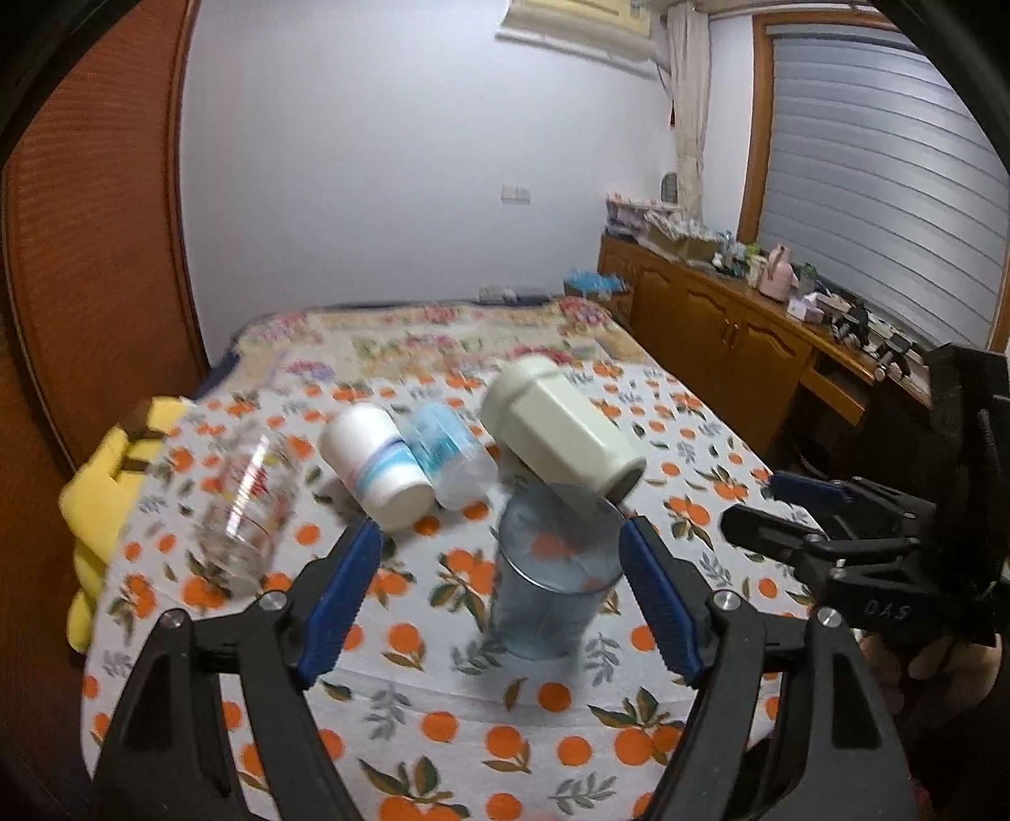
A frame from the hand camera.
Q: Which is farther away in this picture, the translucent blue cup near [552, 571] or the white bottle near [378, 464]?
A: The white bottle is the more distant one.
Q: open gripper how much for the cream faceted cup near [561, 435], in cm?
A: Looks like 7.3 centimeters.
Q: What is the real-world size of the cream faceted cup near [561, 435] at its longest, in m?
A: Somewhere around 0.146 meters.
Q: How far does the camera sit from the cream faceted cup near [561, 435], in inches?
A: Close to 11.6 inches.
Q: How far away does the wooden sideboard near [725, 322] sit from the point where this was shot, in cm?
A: Maybe 142.8 centimeters.
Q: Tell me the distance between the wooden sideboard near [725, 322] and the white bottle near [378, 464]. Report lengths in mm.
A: Best guess: 1624 millimeters.
